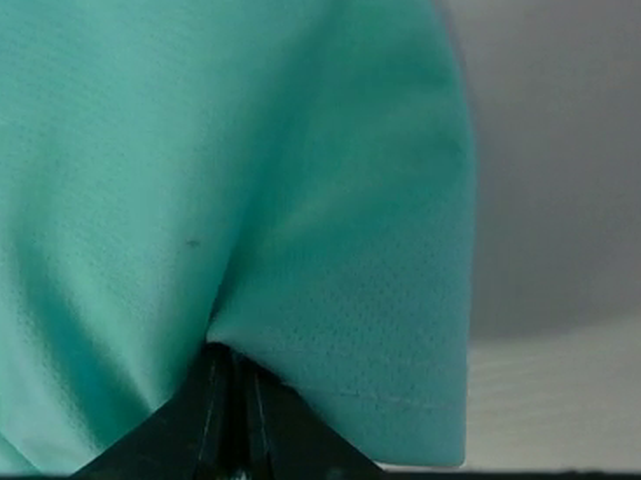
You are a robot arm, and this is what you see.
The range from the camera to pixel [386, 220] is 13.0 centimetres.
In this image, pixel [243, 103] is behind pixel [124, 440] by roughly 3.6 centimetres.
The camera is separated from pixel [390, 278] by 13.3 centimetres.
